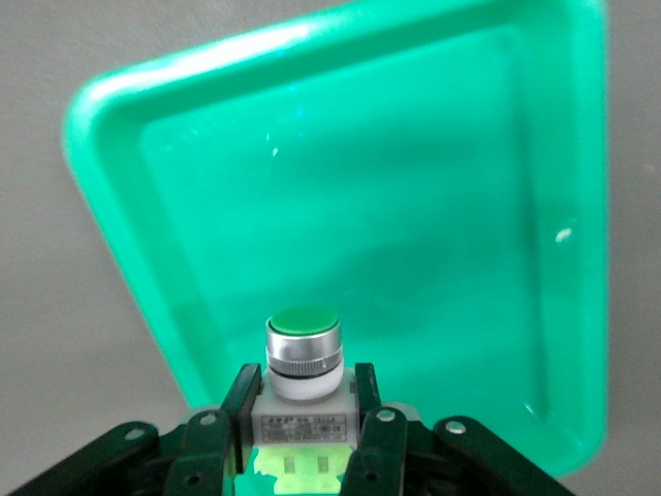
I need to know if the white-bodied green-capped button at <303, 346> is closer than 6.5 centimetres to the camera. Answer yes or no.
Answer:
no
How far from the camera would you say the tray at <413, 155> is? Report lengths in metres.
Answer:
approx. 0.228 metres
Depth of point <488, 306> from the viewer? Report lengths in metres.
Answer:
approx. 0.266 metres
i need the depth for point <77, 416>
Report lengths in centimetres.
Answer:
approx. 28.0 centimetres
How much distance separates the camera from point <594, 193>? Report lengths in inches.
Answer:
approx. 8.4 inches
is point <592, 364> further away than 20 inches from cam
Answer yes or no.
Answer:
no
